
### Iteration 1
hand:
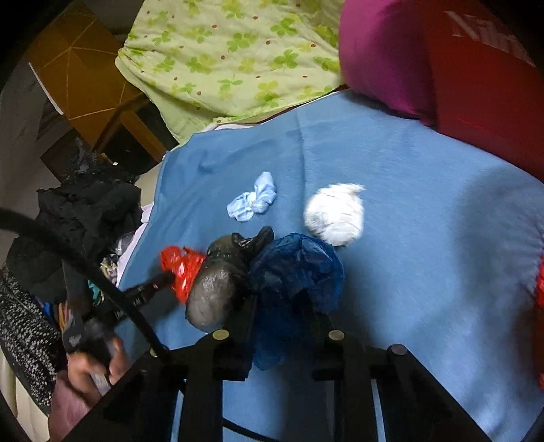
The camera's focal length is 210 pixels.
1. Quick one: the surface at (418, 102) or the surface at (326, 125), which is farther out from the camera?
surface at (326, 125)
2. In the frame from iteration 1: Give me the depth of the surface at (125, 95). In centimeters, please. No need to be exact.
65

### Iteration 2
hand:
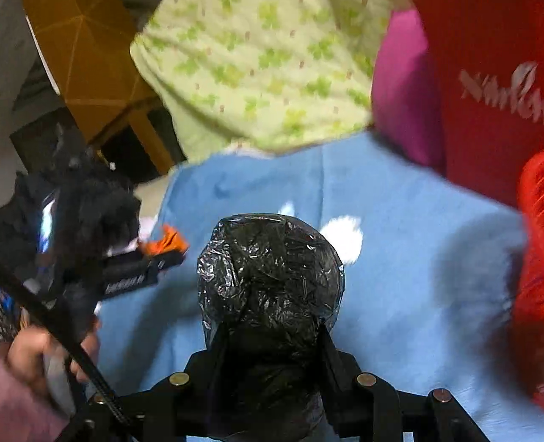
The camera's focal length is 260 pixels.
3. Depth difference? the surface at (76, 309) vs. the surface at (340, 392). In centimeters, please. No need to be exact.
8
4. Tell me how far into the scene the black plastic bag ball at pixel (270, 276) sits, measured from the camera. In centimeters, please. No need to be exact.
11
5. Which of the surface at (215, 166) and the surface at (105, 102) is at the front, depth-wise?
surface at (215, 166)

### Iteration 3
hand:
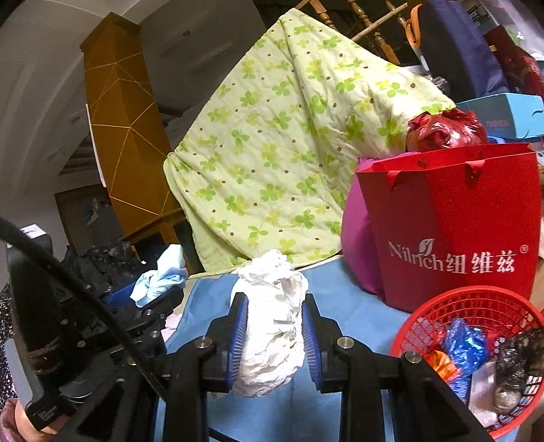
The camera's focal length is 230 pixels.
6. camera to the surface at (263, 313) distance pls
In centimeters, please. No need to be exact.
11
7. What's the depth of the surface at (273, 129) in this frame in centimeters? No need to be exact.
115
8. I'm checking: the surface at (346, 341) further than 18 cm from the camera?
No
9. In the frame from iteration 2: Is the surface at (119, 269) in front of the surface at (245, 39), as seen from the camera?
Yes
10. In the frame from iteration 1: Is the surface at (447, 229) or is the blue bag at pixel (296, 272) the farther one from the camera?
surface at (447, 229)
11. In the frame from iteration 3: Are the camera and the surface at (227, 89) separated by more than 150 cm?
No
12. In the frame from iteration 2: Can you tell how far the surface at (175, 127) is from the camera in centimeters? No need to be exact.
115
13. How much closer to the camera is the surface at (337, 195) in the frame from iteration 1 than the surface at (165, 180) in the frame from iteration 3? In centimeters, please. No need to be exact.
112
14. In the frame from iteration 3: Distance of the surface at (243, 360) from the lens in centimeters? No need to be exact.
9
